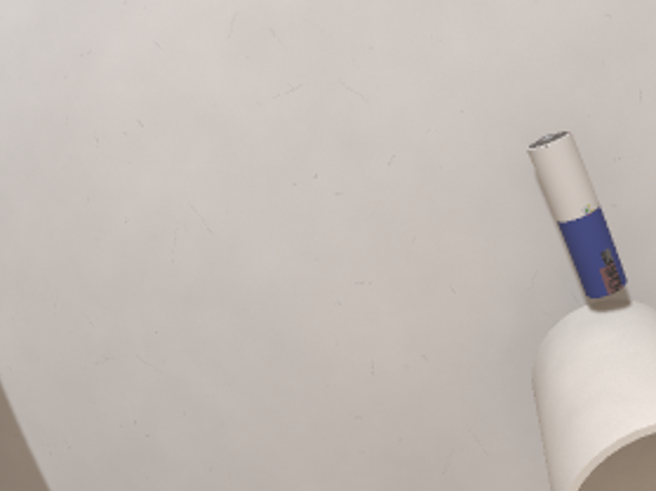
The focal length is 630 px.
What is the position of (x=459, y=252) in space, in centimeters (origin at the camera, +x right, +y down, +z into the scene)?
(5.4, 0.3, 25.5)

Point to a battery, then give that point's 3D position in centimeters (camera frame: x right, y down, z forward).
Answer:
(579,214), at (9.3, -1.3, 22.3)

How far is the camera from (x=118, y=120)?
270mm

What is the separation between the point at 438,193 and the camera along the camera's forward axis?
0.251 meters

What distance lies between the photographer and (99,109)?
27.1cm

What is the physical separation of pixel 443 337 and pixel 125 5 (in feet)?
0.660

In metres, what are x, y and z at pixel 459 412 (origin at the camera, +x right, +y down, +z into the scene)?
(0.059, 0.076, 0.275)

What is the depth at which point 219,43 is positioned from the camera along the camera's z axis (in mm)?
252

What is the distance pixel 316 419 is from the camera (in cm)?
29.1

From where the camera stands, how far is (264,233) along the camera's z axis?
0.270 metres

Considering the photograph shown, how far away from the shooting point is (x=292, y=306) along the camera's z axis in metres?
0.277

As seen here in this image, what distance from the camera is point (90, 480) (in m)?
0.334
